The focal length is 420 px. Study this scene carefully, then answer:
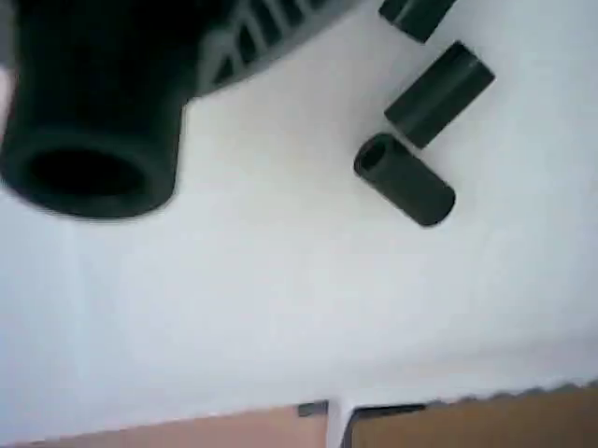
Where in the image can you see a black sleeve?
(89, 148)

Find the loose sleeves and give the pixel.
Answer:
(406, 183)

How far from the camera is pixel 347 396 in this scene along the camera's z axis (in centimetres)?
21.0
